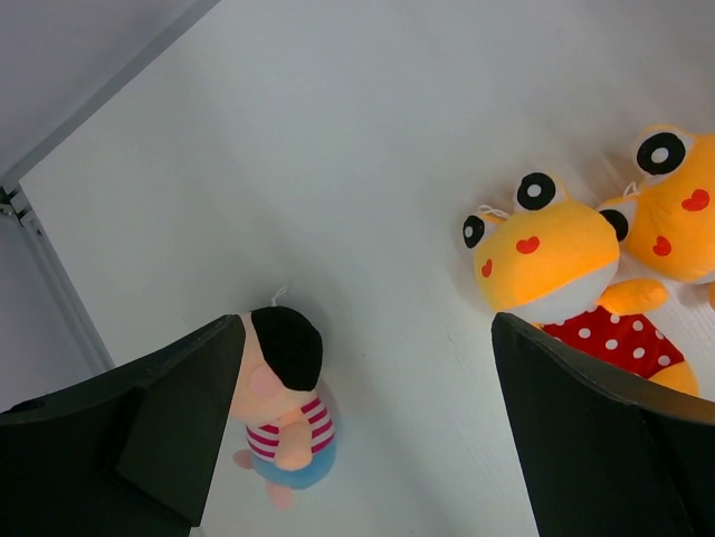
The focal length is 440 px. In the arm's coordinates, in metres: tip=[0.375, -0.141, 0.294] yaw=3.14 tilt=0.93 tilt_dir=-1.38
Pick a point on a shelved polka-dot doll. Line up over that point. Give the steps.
Shelved polka-dot doll: at (547, 257)
Spot straight below the gripper: (440, 298)
Error right in the image ≈ 0.084 m
Error up in the image ≈ 0.032 m
Image right, in the arm's axes = (cos(yaw), sin(yaw)) = (cos(3.14), sin(3.14)) = (-1.000, 0.002)
Image up, in the arm's axes = (-sin(yaw), cos(yaw)) = (-0.002, -1.000)
Move = error right · image right + error up · image up = 0.084 · (-1.000, 0.002) + 0.032 · (-0.002, -1.000) = (-0.084, -0.032) m
Goal = tip + move = (0.375, -0.141) + (-0.084, -0.032) = (0.291, -0.173) m
Distance to move = √((-0.084)² + (-0.032)²) = 0.090 m
Lined up already (within 0.02 m)? 0.090 ≥ 0.02, so no
